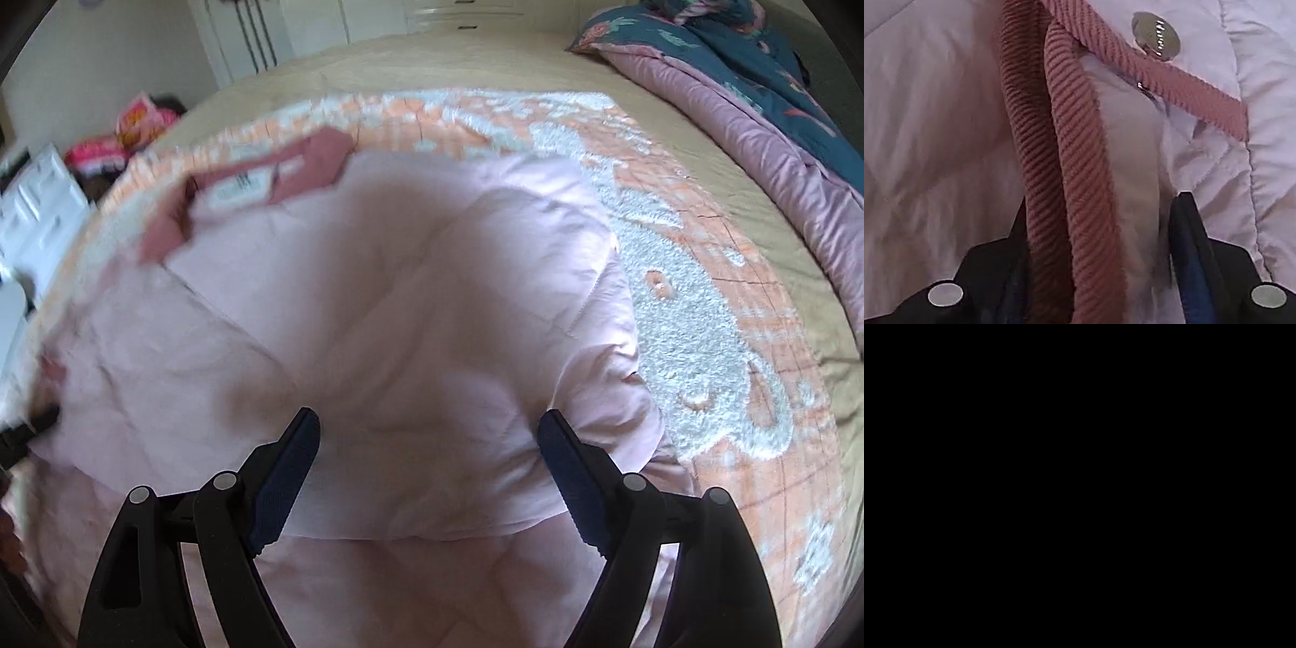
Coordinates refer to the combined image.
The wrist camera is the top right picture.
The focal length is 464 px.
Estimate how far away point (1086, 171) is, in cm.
9.3
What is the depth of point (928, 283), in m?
0.101
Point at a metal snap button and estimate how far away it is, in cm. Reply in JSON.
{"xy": [1155, 32], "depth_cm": 12.7}
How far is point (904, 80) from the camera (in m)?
0.120
